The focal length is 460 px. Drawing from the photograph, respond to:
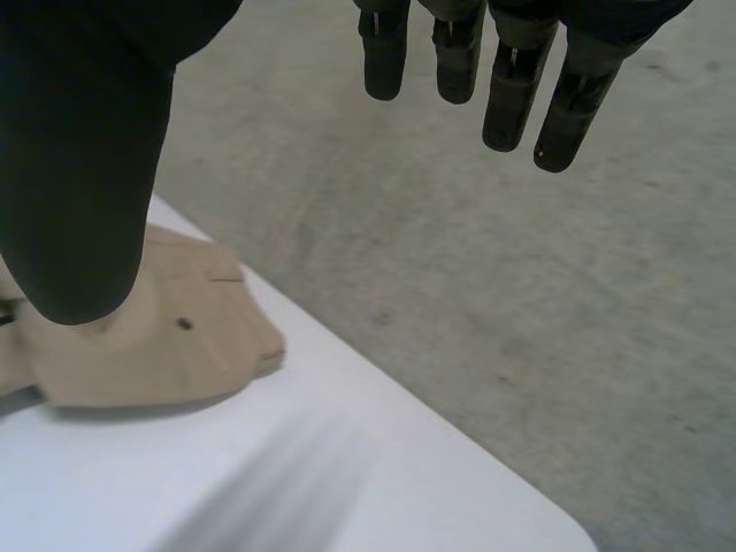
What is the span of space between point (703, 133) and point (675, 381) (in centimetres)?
32.4

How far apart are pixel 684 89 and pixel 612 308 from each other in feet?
0.96

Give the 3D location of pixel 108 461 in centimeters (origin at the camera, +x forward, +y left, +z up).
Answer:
(33.6, 19.1, -14.2)

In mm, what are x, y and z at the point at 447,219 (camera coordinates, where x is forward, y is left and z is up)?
(672, -124, 79)

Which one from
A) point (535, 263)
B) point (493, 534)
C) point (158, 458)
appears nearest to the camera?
point (158, 458)

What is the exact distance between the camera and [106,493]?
315 mm

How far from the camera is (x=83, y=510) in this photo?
0.30 metres

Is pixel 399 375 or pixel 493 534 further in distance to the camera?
pixel 399 375

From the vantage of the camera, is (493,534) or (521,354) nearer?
(493,534)

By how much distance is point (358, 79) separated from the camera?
68.8 centimetres

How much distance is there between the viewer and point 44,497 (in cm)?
29.3

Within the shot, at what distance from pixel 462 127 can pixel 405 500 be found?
0.49 m

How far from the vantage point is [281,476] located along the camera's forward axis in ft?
1.36

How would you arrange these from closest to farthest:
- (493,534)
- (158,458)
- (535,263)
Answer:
1. (158,458)
2. (493,534)
3. (535,263)

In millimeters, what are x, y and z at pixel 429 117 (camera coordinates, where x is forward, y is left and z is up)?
(663, -96, 226)

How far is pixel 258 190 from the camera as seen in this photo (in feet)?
2.49

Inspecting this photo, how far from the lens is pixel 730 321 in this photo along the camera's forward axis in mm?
579

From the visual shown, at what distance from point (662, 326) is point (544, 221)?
209 mm

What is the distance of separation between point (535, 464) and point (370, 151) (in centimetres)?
53.5

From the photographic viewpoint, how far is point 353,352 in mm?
727

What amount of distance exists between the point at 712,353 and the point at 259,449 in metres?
0.58

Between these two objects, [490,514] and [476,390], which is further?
[476,390]

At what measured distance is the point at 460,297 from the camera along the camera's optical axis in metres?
0.68
